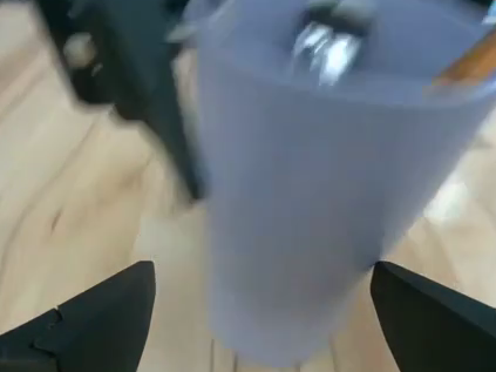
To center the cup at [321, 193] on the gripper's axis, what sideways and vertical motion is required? right: 0.010 meters / up: 0.028 meters
